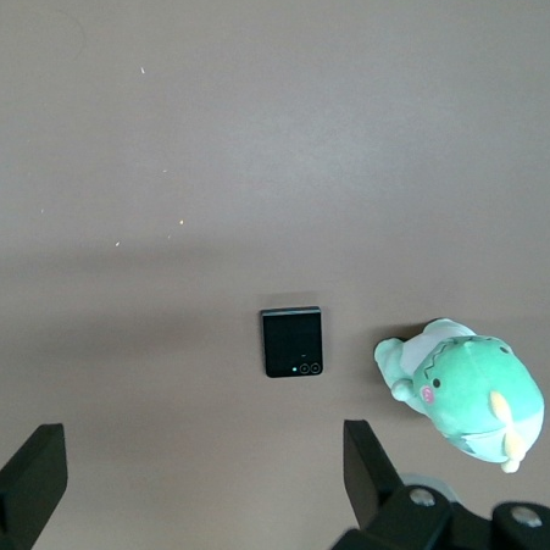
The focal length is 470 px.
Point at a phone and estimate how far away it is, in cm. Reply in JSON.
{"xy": [290, 329], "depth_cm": 56.7}
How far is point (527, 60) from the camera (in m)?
0.527
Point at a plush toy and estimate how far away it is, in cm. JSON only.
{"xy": [461, 378], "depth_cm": 41.0}
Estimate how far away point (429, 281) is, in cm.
56.6
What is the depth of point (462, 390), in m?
0.406
